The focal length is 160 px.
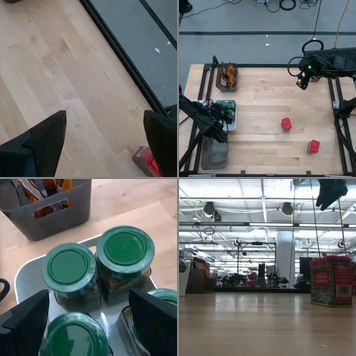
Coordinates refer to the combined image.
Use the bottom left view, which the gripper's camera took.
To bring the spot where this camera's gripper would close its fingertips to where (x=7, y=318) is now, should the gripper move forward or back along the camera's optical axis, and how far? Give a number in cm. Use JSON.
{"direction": "back", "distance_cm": 4.9}

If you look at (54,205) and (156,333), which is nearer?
(156,333)

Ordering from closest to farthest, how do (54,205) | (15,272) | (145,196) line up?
(54,205) → (15,272) → (145,196)

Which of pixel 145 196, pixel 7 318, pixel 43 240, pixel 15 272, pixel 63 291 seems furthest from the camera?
pixel 145 196

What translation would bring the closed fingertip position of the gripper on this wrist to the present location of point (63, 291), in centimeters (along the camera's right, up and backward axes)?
(-1.8, 0.2, -0.8)

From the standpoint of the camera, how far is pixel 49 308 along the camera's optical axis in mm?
219

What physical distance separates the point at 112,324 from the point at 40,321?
142mm

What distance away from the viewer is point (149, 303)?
0.083 metres

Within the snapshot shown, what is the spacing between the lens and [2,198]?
0.230 metres

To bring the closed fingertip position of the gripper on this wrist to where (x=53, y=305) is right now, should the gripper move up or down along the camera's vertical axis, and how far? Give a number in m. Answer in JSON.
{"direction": "down", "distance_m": 0.033}

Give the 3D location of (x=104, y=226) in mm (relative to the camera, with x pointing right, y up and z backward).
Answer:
(27, 69, -276)

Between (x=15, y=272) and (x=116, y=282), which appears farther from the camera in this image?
(x=15, y=272)

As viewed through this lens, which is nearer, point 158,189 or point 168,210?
point 168,210

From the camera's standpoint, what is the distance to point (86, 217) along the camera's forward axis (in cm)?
27.3

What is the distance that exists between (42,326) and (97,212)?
24.7 centimetres

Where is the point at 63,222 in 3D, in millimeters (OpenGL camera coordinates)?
(-41, 74, -260)

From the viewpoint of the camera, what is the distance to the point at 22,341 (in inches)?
2.44

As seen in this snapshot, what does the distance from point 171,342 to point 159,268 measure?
0.185 metres

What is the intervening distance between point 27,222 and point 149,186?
233 mm

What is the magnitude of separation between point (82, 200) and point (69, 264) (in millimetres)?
143

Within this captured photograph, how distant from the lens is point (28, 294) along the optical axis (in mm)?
183

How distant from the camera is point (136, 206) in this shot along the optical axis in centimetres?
29.0

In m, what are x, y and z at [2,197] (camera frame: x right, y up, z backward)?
(-0.133, 0.107, -0.232)

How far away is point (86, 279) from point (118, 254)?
0.032 m

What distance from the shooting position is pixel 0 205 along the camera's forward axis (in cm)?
20.9

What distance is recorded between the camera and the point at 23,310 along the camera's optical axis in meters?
0.068

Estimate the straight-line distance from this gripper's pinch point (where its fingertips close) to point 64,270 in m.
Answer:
0.030
